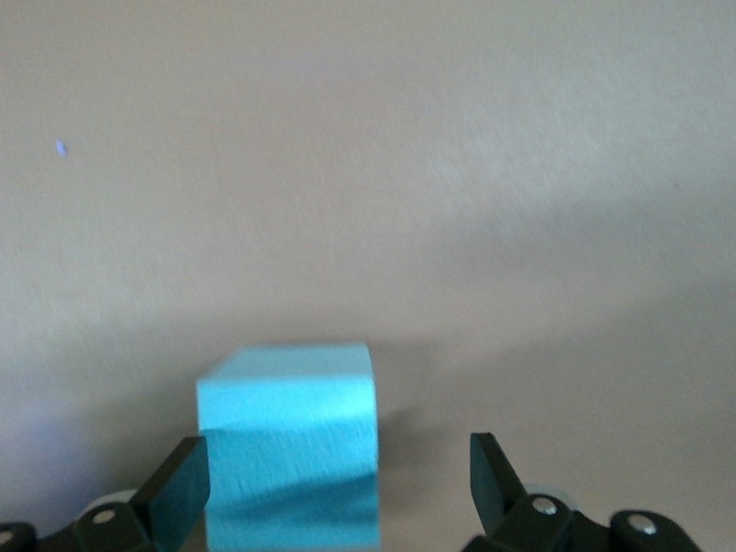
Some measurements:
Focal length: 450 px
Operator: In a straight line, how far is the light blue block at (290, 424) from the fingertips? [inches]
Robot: Roughly 1.0 inches.
